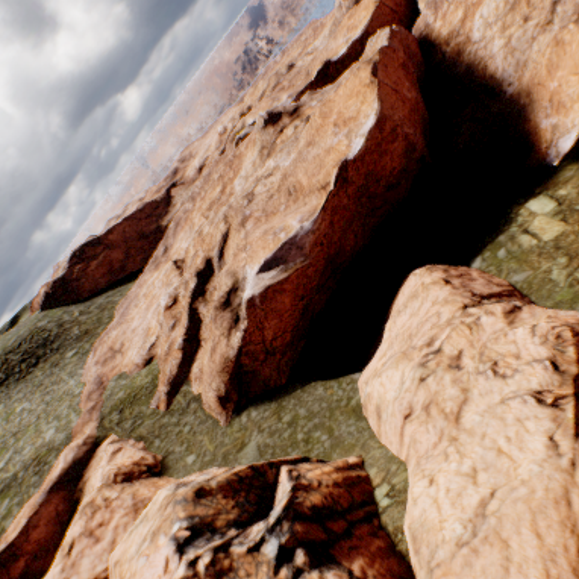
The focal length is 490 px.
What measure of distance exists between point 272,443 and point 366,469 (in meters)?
7.01

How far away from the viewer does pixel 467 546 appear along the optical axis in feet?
46.0

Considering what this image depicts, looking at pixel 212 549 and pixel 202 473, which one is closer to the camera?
pixel 212 549

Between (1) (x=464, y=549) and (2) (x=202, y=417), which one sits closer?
(1) (x=464, y=549)

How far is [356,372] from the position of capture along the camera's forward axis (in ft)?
88.8

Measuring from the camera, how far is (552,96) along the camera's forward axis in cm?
3201

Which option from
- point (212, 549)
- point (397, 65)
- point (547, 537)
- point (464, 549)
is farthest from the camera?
point (397, 65)

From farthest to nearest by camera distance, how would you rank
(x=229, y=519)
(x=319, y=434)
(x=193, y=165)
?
(x=193, y=165), (x=319, y=434), (x=229, y=519)

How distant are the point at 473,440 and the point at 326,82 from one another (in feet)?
177

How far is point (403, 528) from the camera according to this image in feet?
54.4

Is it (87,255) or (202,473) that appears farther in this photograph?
(87,255)

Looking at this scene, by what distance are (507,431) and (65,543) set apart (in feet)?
76.8

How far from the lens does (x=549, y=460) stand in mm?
14354

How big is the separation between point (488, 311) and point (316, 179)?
19182 mm

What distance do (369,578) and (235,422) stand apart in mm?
16480

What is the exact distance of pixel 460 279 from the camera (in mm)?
25580

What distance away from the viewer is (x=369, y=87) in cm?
3599

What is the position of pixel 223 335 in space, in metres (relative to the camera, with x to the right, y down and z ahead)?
(-4.17, 3.09, 31.30)

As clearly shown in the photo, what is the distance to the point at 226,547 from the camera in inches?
632

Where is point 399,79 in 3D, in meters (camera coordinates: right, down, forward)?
(8.48, -15.83, 38.09)

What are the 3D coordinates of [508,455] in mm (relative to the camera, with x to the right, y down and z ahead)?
(7334, 5579, 15385)

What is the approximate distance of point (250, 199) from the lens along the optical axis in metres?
41.7

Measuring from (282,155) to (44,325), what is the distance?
126 feet
